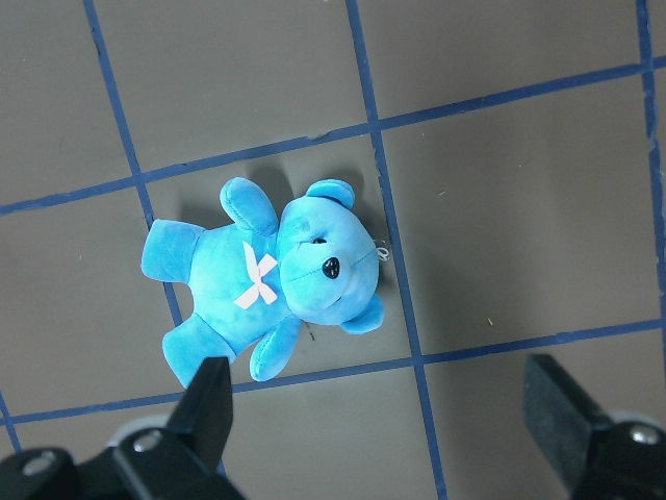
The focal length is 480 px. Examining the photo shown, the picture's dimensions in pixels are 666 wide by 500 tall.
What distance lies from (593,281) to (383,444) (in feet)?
0.847

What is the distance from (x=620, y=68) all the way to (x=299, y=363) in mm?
400

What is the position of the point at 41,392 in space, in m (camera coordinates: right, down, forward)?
(-0.322, 0.155, 0.521)

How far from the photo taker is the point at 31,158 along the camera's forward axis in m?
0.483

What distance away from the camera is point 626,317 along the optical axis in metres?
0.448

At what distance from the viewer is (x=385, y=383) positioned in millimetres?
480

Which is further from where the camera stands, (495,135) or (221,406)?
(495,135)

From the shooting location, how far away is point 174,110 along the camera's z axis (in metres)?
0.461

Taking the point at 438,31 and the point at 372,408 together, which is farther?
the point at 372,408

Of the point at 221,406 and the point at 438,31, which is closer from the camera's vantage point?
the point at 221,406

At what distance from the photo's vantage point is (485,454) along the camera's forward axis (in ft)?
1.575

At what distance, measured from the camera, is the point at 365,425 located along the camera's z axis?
0.489 meters

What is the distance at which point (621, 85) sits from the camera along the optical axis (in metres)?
0.420

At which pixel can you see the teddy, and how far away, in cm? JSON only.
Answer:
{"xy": [270, 277], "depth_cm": 41.9}

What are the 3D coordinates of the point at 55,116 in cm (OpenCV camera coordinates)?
(-27.9, -13.1, 47.4)

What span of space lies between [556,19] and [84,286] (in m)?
0.517

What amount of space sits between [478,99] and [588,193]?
0.431 ft

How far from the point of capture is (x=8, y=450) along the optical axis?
0.537 m
